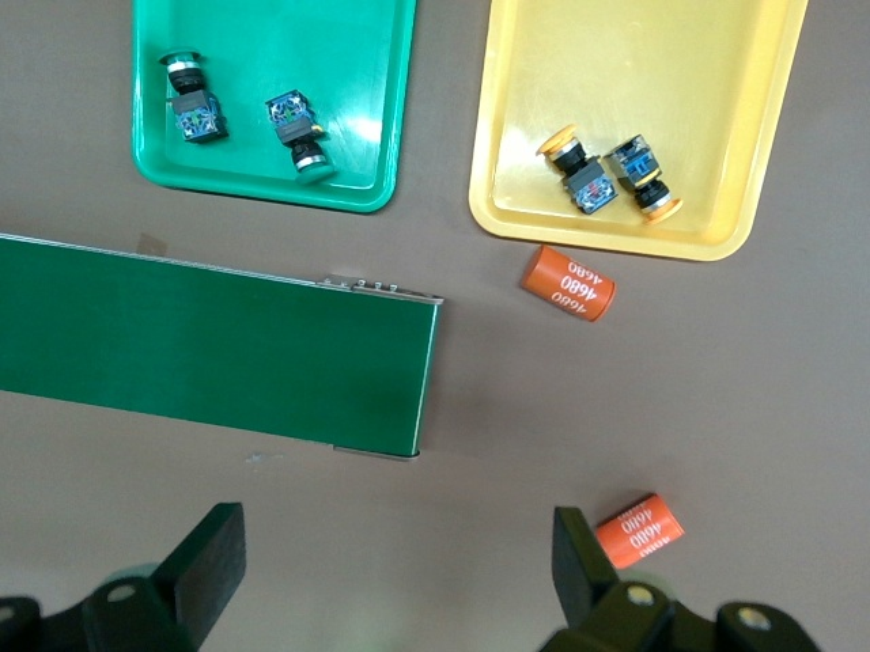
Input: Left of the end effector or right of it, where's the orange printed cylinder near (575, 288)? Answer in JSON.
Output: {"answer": "right"}
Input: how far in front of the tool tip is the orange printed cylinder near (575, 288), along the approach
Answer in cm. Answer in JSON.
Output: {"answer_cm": 34.6}
